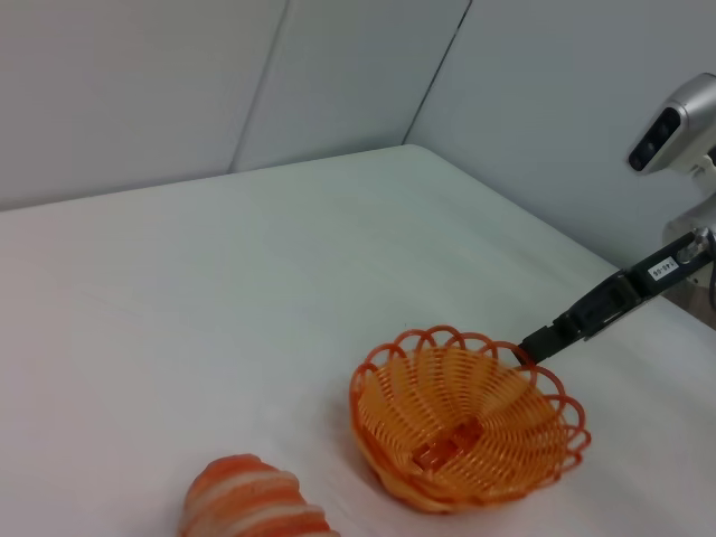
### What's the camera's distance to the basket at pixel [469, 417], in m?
approximately 0.448 m

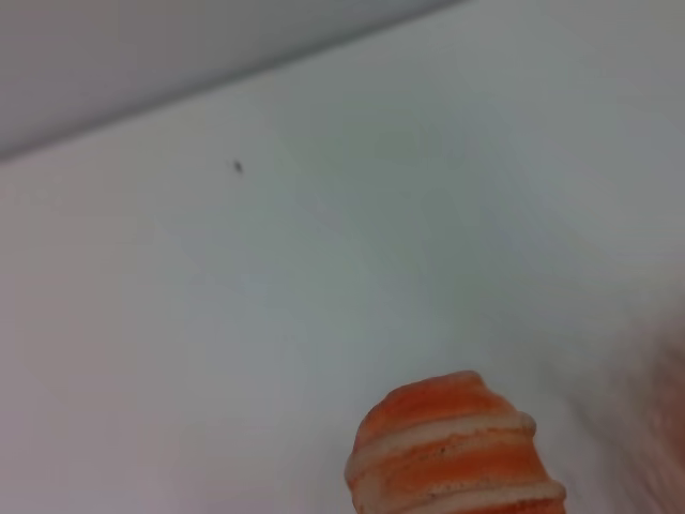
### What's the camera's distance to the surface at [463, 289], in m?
approximately 0.303 m

